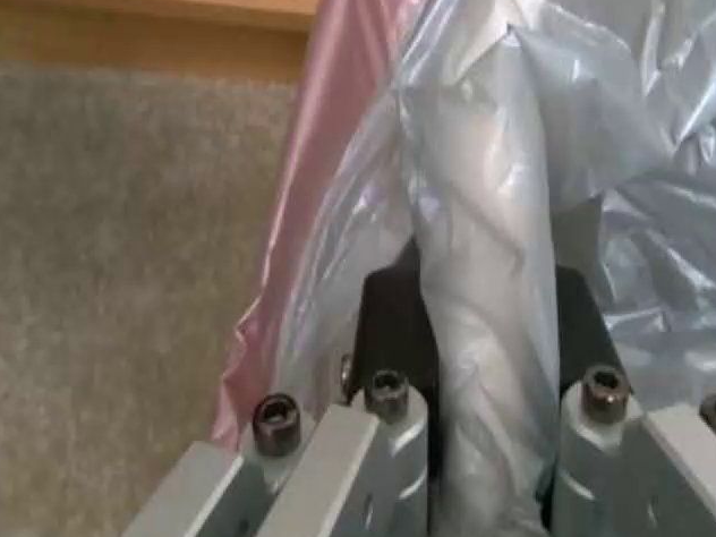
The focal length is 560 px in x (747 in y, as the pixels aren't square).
**Depth of the surface at column 168, row 94 from the viewer, in mm? Leave out the unit.**
386

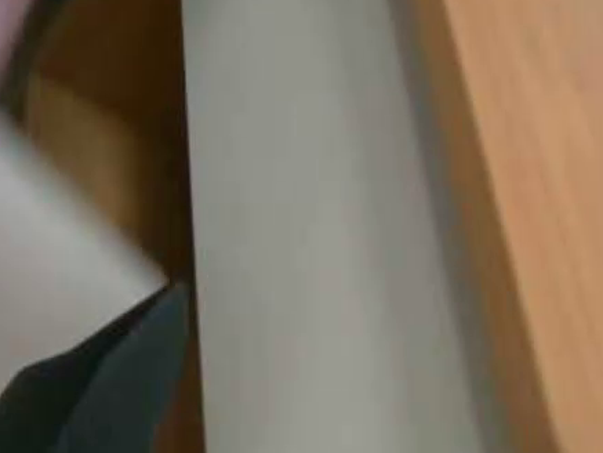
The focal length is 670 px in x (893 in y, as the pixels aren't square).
**Depth of the table near column 559, row 199 from the viewer, in mm? Leave out the unit.**
197

